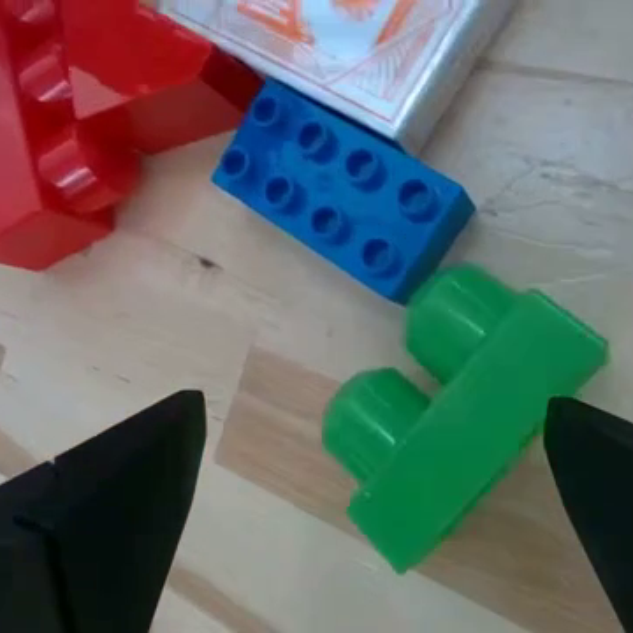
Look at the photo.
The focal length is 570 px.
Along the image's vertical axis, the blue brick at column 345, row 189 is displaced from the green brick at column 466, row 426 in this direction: up.
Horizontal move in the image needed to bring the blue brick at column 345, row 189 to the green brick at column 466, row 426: right.
